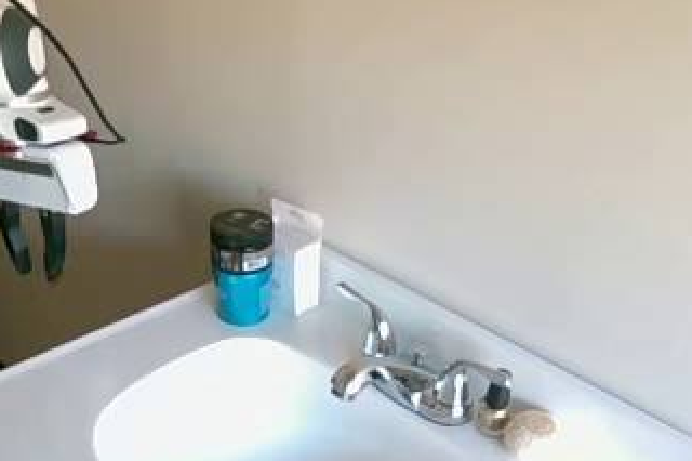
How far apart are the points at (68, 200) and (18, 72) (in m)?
0.152
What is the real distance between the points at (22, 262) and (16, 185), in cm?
10.9
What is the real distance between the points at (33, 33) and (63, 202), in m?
0.179
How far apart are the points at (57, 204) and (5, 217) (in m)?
0.112
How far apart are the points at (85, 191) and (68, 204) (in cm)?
2.4
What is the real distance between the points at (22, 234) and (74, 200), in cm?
13.9
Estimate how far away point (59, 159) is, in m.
0.900
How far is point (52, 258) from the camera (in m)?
0.999
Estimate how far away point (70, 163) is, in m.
0.910
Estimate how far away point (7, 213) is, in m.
1.004
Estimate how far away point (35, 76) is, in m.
0.834
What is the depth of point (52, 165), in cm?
90.8
